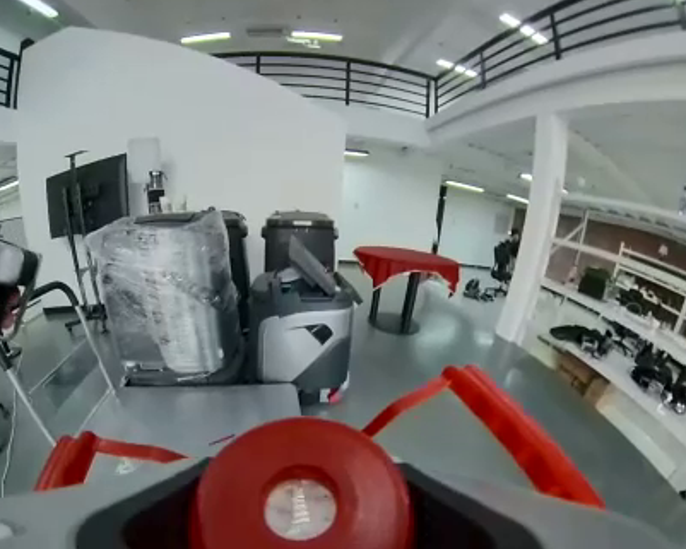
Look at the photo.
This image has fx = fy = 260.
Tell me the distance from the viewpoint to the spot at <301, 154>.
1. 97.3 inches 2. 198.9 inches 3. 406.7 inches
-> 1.
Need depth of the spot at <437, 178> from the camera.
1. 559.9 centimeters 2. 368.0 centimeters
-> 1.
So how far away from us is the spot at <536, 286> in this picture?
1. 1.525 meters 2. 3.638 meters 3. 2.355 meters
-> 3.
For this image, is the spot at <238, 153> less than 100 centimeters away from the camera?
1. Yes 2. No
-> 2.
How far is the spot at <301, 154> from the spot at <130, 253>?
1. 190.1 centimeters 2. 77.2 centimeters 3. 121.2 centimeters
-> 1.
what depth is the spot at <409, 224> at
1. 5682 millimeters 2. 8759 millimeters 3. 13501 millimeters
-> 1.
